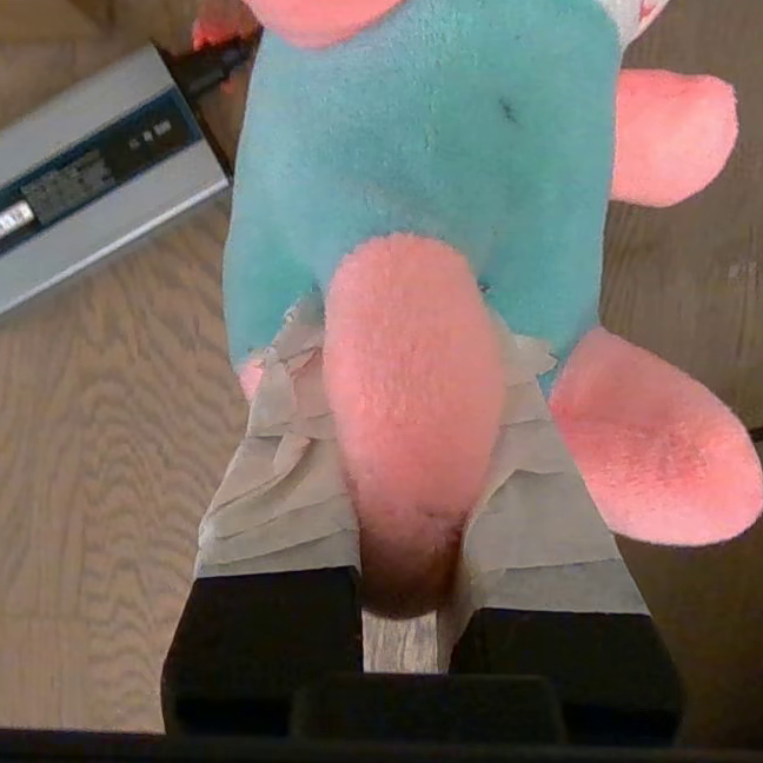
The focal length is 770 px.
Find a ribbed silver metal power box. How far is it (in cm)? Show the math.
Pixel: (103, 166)
Opposite edges: (12, 126), (90, 265)
Span in pixels = sqrt((90 - 12)**2 + (265 - 126)**2) = 159 px
Physical span ~ 10.4 cm
Distance = focal length * physical span / span in pixels = 770 * 10.4 / 159 = 50.4 cm
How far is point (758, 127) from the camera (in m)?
0.528
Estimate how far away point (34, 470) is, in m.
0.587
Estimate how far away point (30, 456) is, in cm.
58.6
